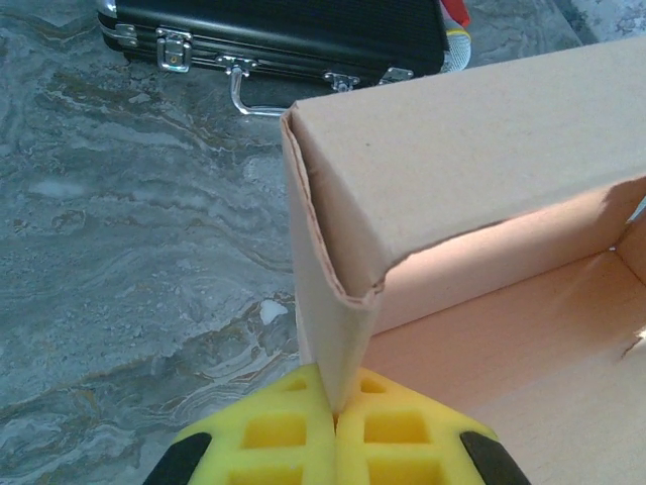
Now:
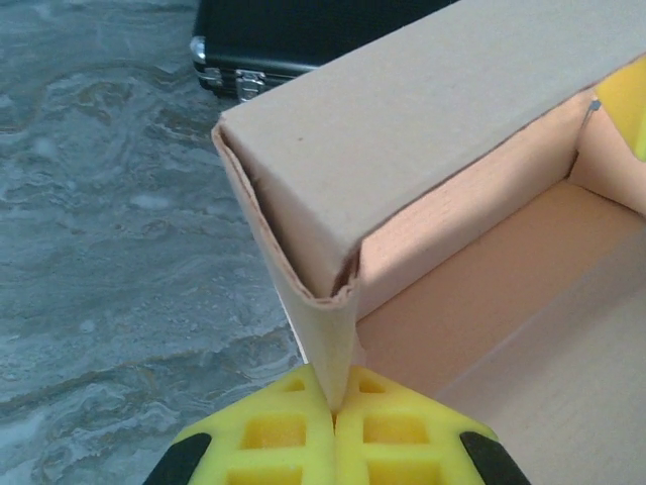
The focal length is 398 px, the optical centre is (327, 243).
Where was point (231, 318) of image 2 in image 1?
[181, 316]
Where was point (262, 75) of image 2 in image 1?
[189, 36]
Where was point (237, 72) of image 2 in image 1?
[158, 31]
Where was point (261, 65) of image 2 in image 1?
[188, 24]
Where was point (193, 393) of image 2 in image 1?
[148, 406]
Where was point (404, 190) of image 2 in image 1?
moved
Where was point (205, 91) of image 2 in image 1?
[112, 52]
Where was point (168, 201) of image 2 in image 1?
[82, 187]
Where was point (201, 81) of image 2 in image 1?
[108, 39]
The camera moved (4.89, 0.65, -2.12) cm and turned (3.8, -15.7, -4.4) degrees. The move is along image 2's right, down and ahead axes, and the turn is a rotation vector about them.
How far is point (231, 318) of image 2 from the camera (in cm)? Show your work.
Match in image 1: (181, 316)
Lens distortion: small
With the camera's turn undone = (181, 316) rotated by (-3.8, 15.7, 4.4) degrees = (289, 332)
Disparity in x = 289 - 231 = 58 px
Pixels from centre = 289 - 327 = -38 px
Depth = (focal length * move right - pixels from centre * move ahead) / disparity = (398 * 4.89 - (-38) * (-2.12)) / 58 = (1946.22 - 80.56) / 58 = 1865.66 / 58 = 32.2 cm
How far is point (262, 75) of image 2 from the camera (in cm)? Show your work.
Match in image 1: (189, 36)
Lens distortion: small
With the camera's turn undone = (189, 36) rotated by (-3.8, 15.7, 4.4) degrees = (319, 72)
Disparity in x = 319 - 262 = 57 px
Pixels from centre = 319 - 327 = -8 px
Depth = (focal length * move right - pixels from centre * move ahead) / disparity = (398 * 4.89 - (-8) * (-2.12)) / 57 = (1946.22 - 16.96) / 57 = 1929.26 / 57 = 33.8 cm
